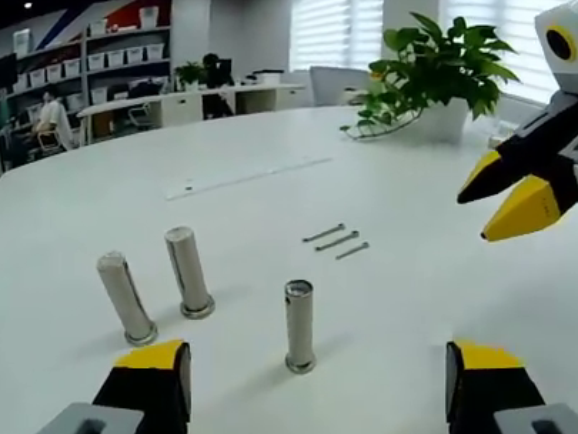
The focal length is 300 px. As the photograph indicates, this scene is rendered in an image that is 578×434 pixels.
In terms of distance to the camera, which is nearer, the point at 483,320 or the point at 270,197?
the point at 483,320

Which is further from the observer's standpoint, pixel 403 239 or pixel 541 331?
pixel 403 239

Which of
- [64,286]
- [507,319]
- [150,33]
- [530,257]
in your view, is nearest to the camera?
[507,319]

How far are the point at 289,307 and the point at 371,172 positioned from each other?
1.266 feet

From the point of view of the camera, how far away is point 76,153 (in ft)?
2.311

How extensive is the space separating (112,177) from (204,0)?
5.489 m

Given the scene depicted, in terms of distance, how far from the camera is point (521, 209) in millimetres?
130

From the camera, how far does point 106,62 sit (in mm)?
3701

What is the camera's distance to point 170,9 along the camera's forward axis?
13.263 feet

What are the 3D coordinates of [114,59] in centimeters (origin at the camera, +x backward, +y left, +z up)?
(-374.4, 281.8, 246.3)

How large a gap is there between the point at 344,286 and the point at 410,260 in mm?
75

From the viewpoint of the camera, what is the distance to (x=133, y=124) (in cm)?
371.4

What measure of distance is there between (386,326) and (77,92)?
5271 mm

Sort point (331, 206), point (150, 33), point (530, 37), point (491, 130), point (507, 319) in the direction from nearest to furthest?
point (507, 319) → point (331, 206) → point (491, 130) → point (530, 37) → point (150, 33)

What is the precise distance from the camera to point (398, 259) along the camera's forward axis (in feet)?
0.881

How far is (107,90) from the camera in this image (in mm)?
3891

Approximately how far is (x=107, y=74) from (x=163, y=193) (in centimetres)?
489.4

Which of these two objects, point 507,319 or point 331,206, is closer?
point 507,319

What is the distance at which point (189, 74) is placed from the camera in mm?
2943

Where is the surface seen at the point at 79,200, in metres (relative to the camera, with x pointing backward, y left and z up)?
(-0.399, 0.337, 0.025)

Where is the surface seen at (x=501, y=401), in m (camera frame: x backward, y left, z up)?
(-0.057, -0.058, -0.052)

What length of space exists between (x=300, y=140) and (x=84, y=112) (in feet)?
9.221

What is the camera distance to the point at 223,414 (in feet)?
0.456
